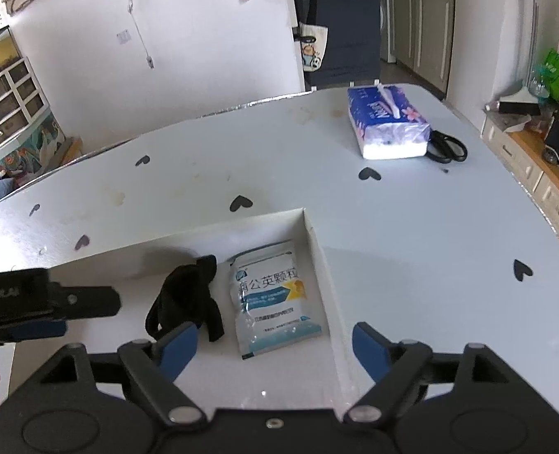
Prompt: How far does the white box at (319, 264) sit from the point at (145, 203)? [millimeters] Format: JSON
Response: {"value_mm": 267}

Prompt: Check which of the bench at (415, 221) and the point at (248, 145) is farther from the camera. Format: JSON
Response: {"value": "point at (248, 145)"}

Prompt: Roughly how far is the point at (248, 145) from the bench at (415, 221) in the actual scene? [millimeters] Format: JSON
Response: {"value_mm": 257}

Prompt: I need to know which is nearer the camera, the white box at (319, 264) or the point at (212, 204). Format: JSON
Response: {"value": "white box at (319, 264)"}

Prompt: How much farther off is the point at (495, 82) than the point at (320, 301)? [millimeters] Format: JSON
Response: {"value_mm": 955}

Prompt: Kindly provide the distance between the point at (161, 220) and the point at (271, 155). [millimeters] Format: JSON
Response: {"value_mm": 168}

Prompt: What's the distance from my viewpoint to the point at (145, 203)? [millimeters] Format: JSON
Response: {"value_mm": 390}

